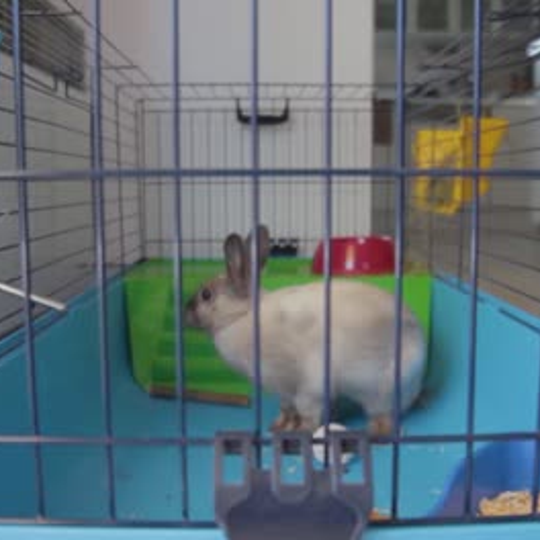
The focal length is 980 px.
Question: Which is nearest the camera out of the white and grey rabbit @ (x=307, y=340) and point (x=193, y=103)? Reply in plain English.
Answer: The white and grey rabbit @ (x=307, y=340), I think.

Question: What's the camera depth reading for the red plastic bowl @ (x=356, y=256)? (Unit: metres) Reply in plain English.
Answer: Depth: 1.31 meters.

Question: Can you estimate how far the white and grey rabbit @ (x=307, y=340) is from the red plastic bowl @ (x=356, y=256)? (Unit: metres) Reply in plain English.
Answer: ~0.29 meters

